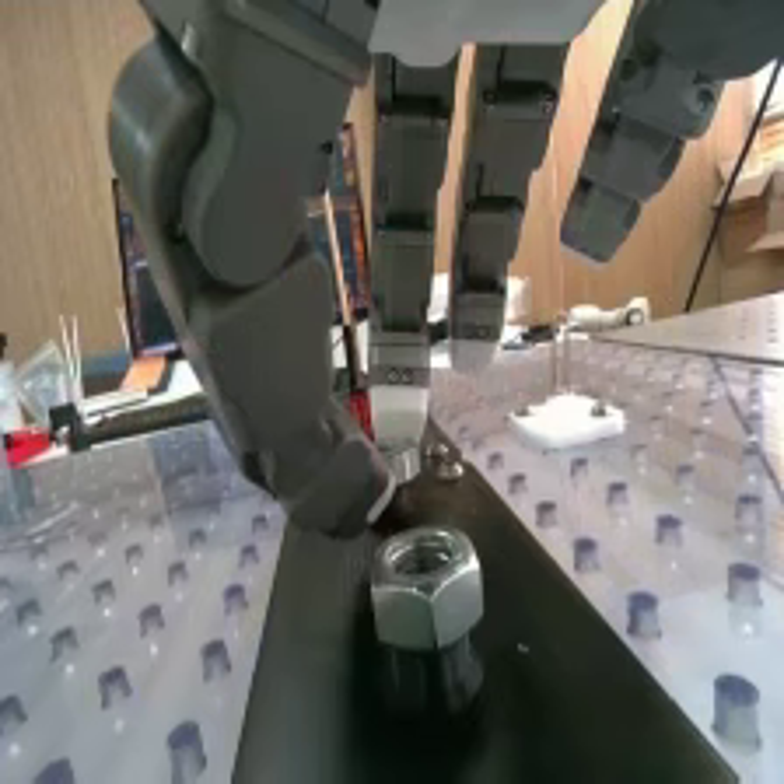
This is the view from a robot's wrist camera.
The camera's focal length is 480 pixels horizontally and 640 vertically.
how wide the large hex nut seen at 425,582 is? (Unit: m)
Approx. 0.018 m
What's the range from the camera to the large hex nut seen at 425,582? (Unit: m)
Approx. 0.077 m
